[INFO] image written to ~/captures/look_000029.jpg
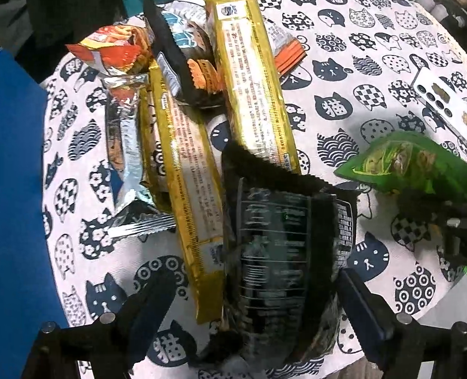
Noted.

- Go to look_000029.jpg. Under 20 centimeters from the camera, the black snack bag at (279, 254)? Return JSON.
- {"value": true}
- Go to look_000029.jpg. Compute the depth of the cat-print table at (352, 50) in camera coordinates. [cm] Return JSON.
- {"value_cm": 21.8}
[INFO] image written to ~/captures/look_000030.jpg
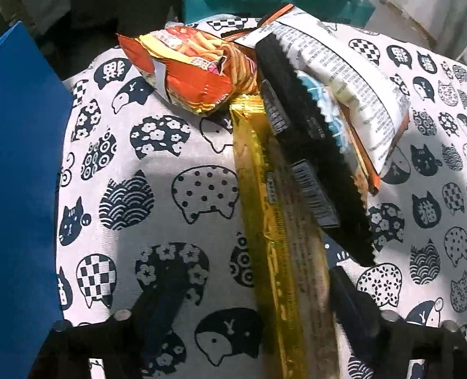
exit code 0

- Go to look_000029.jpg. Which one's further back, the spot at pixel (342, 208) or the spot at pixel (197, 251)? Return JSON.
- {"value": "spot at pixel (197, 251)"}
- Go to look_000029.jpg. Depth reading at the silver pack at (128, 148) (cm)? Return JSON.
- {"value_cm": 15.1}
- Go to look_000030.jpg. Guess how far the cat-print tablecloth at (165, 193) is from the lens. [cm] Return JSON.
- {"value_cm": 13.6}
